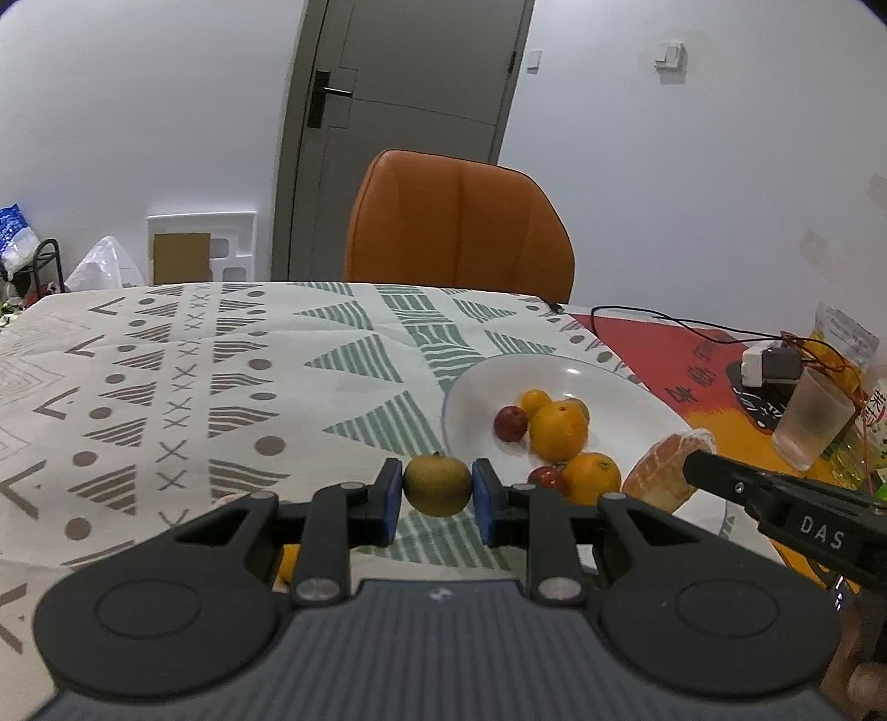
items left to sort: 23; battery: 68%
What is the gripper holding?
A small, round, brownish-green fruit.
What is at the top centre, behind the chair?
It is a grey door with a black handle.
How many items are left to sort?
23 items.
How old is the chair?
I can't tell from the photo.
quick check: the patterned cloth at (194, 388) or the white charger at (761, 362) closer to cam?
the patterned cloth
